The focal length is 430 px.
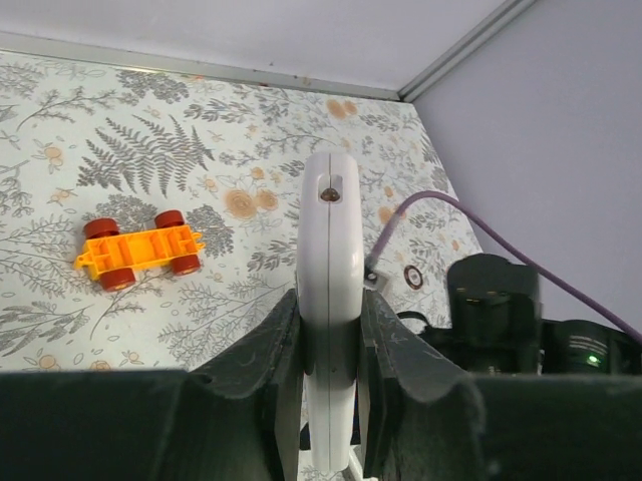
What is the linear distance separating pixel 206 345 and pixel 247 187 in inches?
7.98

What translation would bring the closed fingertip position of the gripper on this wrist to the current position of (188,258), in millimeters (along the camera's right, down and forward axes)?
(-134, -3, 278)

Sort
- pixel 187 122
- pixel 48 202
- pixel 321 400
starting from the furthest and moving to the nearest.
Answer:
pixel 187 122 → pixel 48 202 → pixel 321 400

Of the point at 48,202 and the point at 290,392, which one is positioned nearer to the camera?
the point at 290,392

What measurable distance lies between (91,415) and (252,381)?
4.2 centimetres

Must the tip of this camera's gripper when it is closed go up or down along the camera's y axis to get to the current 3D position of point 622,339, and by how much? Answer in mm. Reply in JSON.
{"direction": "down", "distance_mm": 59}

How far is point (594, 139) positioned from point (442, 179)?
0.269 m

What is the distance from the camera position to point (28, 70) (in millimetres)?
433

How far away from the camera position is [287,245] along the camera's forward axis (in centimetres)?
54.2

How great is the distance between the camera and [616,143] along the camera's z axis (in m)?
0.673

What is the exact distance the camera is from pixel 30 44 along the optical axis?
447mm

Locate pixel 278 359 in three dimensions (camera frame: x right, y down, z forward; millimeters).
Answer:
(-9, 24, 88)

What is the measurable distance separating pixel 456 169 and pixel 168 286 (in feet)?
2.141

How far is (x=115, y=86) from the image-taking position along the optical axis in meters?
0.485

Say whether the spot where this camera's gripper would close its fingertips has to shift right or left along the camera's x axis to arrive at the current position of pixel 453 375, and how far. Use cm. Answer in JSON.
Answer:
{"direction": "right", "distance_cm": 1.8}

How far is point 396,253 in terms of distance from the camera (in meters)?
0.669

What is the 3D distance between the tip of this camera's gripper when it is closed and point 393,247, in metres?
0.534

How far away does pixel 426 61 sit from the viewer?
843 millimetres

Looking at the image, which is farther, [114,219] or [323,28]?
[323,28]

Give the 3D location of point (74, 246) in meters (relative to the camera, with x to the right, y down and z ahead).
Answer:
(-0.219, 0.005, 0.393)

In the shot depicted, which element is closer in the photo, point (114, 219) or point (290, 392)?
point (290, 392)

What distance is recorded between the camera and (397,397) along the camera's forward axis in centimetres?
6.6

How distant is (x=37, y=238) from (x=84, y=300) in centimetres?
6.5

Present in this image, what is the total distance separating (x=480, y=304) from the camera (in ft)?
0.978

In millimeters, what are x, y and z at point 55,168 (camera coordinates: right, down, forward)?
(-245, -66, 410)

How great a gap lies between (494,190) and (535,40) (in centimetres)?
27.3

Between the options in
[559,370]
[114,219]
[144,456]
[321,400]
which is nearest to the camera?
[144,456]
